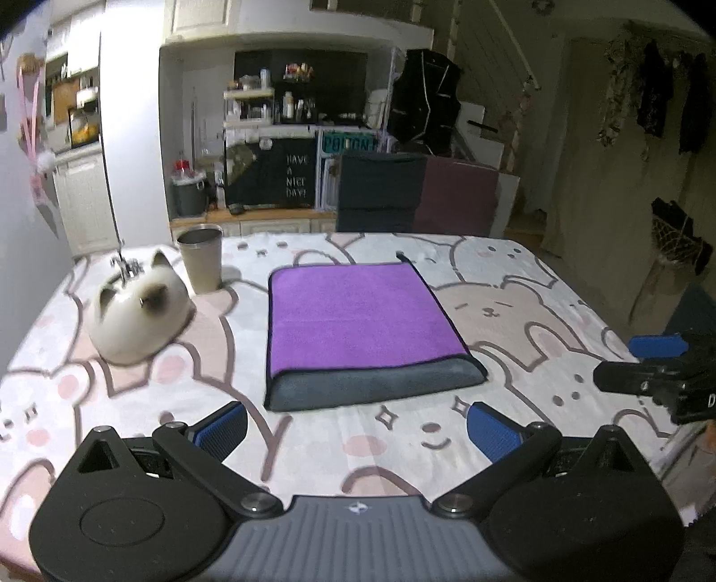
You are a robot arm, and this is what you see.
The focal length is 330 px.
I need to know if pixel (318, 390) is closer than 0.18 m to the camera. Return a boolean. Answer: False
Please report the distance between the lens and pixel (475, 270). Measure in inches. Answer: About 28.4 in.
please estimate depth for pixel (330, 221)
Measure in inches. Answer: About 88.6 in.
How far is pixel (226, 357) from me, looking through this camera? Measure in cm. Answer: About 44.8 cm.
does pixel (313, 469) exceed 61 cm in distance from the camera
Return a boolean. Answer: False
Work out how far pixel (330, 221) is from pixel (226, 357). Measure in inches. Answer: About 77.3 in.
